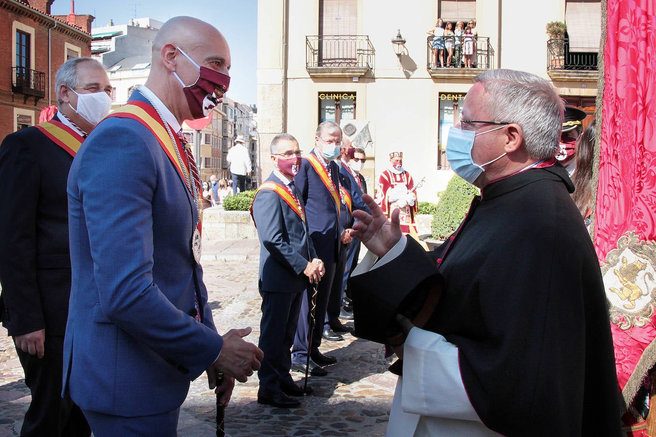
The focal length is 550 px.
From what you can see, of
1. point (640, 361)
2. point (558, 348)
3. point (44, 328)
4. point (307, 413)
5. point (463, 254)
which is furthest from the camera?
point (307, 413)

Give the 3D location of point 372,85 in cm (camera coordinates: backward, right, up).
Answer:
(-2058, 164, 496)

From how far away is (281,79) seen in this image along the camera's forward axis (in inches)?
800

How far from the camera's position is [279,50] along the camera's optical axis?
20.1 m

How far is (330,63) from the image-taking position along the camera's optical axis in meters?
20.7

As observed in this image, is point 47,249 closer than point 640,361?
No

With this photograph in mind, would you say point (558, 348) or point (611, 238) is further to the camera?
point (611, 238)

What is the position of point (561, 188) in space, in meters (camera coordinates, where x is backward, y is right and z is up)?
(-1.87, 0.79, 0.10)

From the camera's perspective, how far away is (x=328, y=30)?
813 inches

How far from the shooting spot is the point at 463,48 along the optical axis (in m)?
20.0

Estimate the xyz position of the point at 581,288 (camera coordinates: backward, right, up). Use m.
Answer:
(-1.69, 0.78, -0.22)

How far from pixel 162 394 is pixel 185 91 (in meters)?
1.10

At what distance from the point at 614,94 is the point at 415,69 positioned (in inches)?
732

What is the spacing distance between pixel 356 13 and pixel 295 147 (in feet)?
55.4

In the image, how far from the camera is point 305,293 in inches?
223

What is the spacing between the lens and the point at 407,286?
190cm

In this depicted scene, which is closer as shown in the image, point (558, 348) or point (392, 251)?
point (558, 348)

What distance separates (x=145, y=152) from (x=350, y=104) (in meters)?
19.6

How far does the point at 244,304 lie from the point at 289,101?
45.0 ft

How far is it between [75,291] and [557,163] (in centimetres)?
178

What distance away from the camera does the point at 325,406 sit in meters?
4.63

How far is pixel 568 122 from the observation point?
164 inches

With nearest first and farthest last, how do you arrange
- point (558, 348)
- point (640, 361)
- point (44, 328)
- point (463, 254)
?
point (558, 348), point (463, 254), point (640, 361), point (44, 328)
